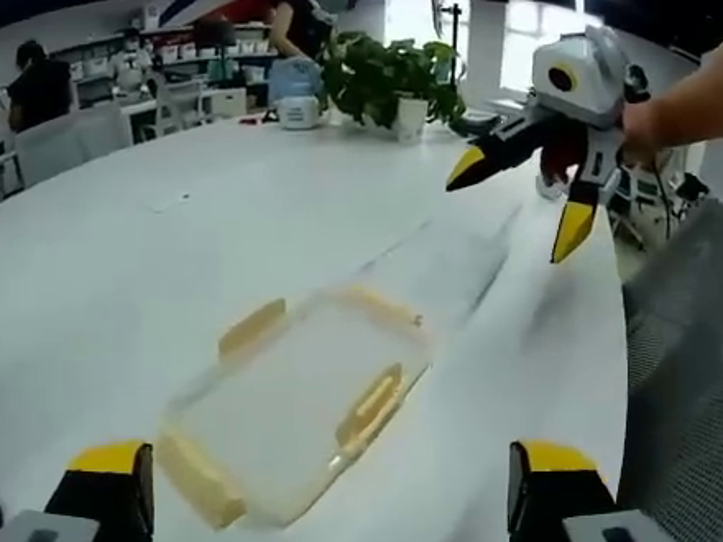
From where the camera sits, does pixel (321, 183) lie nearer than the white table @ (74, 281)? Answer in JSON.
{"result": false}
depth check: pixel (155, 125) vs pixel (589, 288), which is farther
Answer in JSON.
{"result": "pixel (155, 125)"}
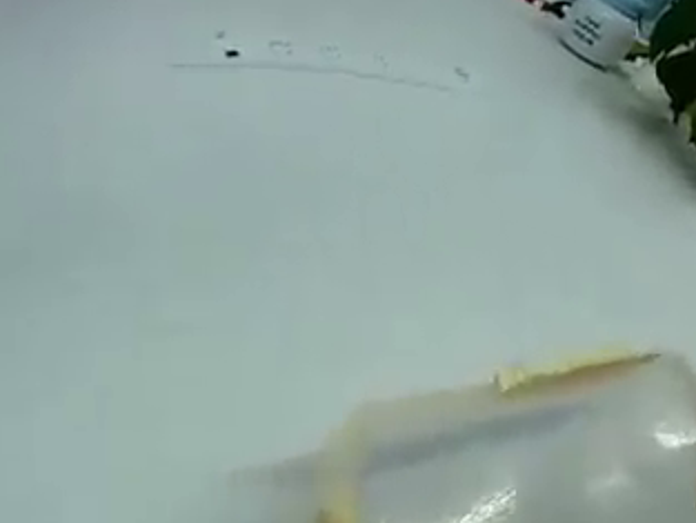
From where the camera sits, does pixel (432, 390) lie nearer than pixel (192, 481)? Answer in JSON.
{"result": false}
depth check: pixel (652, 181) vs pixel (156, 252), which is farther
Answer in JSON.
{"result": "pixel (652, 181)"}
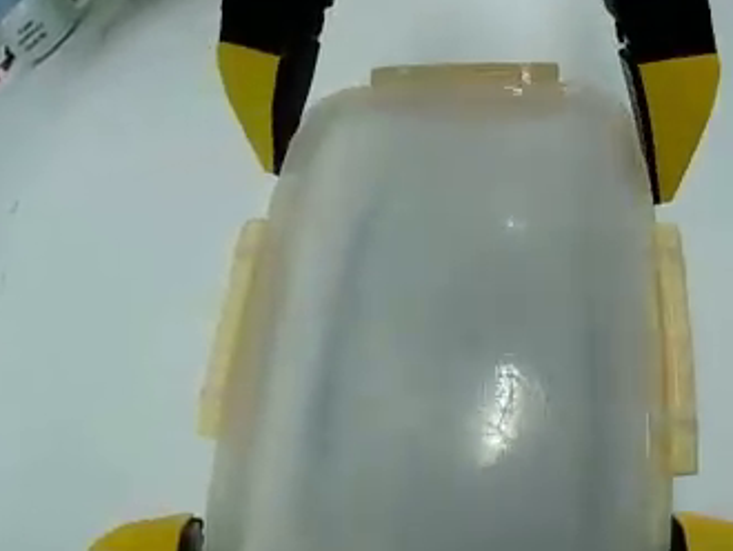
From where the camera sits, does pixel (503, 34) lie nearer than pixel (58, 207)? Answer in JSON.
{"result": true}
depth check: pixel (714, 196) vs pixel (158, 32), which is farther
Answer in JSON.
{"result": "pixel (158, 32)"}
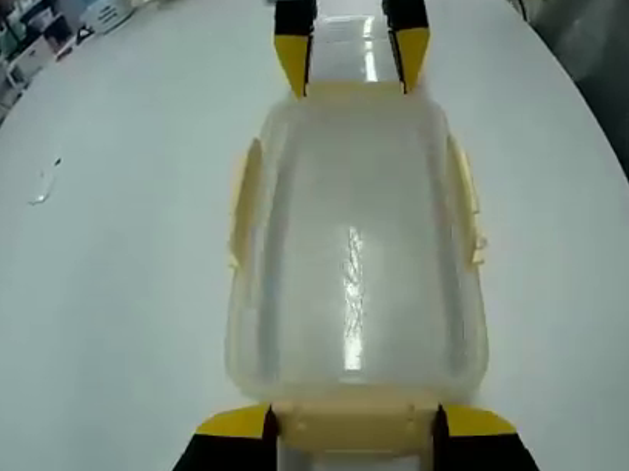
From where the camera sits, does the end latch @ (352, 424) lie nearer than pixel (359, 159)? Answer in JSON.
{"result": true}
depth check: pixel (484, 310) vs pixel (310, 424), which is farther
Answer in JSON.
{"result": "pixel (484, 310)"}
